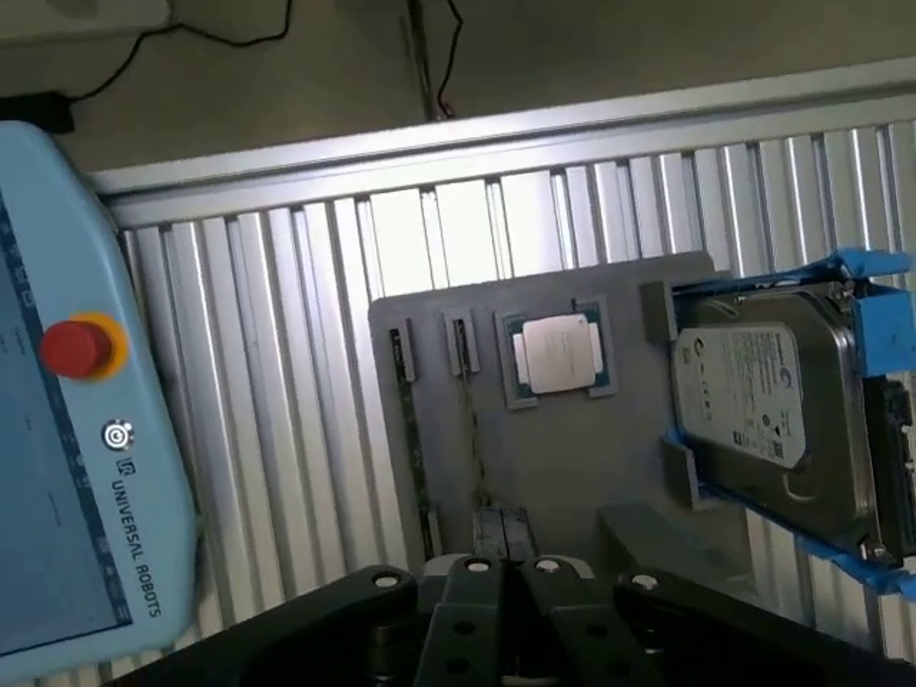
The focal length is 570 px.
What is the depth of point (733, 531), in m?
0.339
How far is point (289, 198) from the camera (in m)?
0.339
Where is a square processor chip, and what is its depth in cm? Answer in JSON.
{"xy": [558, 354], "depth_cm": 32.1}
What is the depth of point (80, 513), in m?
0.309
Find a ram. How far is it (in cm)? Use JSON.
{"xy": [417, 458], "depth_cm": 33.3}
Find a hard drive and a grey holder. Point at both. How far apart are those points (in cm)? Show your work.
Hard drive: pixel (780, 408), depth ≈ 22.9 cm
Grey holder: pixel (601, 474), depth ≈ 33.7 cm
Gap in the image plane ≈ 6.8 cm
Depth gap = 33.7 - 22.9 = 10.8 cm
Total distance = √(gap in the image plane² + depth gap²) = √(6.8² + 10.8²) = 12.8 cm
